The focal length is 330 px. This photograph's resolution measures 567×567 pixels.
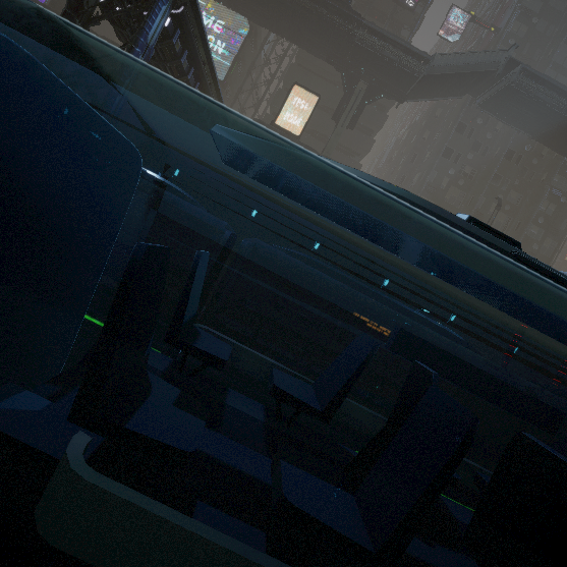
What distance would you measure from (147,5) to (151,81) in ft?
17.2

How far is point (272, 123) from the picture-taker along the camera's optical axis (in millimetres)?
26857

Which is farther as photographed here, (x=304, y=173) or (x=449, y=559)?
(x=449, y=559)

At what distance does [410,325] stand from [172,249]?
10.0 metres

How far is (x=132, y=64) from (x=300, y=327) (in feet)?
36.9

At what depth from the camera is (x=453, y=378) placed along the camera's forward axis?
132 inches

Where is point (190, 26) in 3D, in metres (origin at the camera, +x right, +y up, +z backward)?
(-3.93, 10.89, -13.22)

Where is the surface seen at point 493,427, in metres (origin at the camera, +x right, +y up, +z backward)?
(5.35, -3.65, -8.72)

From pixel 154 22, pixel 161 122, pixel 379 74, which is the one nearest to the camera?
pixel 154 22

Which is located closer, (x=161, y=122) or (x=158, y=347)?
(x=158, y=347)

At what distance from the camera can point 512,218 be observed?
124 feet

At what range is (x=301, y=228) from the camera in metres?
25.2

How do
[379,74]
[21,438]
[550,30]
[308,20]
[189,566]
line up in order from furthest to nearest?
[550,30] → [379,74] → [308,20] → [21,438] → [189,566]

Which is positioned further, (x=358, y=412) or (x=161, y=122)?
(x=161, y=122)

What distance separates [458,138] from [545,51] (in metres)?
14.2

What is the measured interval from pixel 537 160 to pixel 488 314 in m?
23.3

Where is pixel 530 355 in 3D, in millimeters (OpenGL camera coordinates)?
(19745, -5710, -27156)

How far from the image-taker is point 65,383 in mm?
2094

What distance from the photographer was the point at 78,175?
2117 mm

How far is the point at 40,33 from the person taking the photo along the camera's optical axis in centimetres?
2271

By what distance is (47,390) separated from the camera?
1949mm

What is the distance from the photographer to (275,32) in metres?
28.7

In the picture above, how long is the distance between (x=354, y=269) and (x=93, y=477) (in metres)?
25.5
